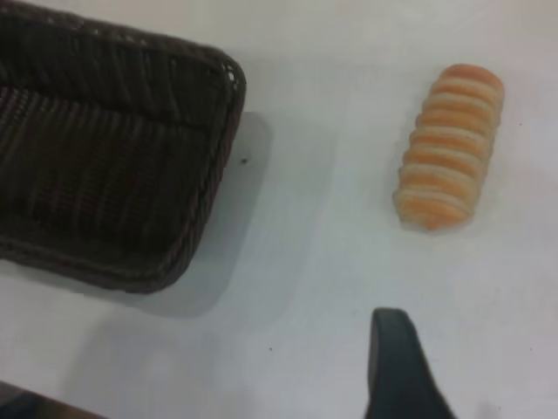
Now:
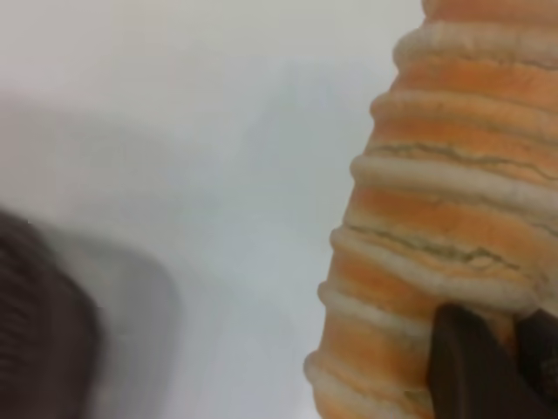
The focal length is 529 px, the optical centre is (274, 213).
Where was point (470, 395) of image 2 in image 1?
on the gripper
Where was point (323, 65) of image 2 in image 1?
[380, 17]
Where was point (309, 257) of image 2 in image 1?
[384, 117]
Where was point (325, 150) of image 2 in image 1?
[387, 61]
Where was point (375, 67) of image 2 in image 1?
[411, 16]
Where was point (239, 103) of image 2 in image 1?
[333, 42]
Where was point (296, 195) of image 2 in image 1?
[373, 87]
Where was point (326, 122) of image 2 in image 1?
[386, 47]
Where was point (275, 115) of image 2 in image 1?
[356, 46]
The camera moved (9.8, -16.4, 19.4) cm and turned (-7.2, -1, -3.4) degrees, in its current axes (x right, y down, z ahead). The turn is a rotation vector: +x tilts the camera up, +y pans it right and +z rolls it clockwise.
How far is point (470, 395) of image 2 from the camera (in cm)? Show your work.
Match in image 1: it moves with the camera, so can't triangulate
Estimated depth ≈ 8.8 cm
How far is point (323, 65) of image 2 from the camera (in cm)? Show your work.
Match in image 1: (380, 17)
Lens distortion: small
Without the rotation = (380, 17) rotated by (7.2, 1, 3.4) degrees = (410, -56)
Disparity in y = -56 − 65 = -121 px
Pixels from centre = -56 − 213 = -269 px
Depth = (focal length × move down − pixels from centre × move ahead) ÷ disparity = (529 × (-16.4) − (-269) × 19.4) ÷ (-121) = (-8675.6 − (-5218.6)) ÷ (-121) = -3457 ÷ (-121) = 28.6 cm
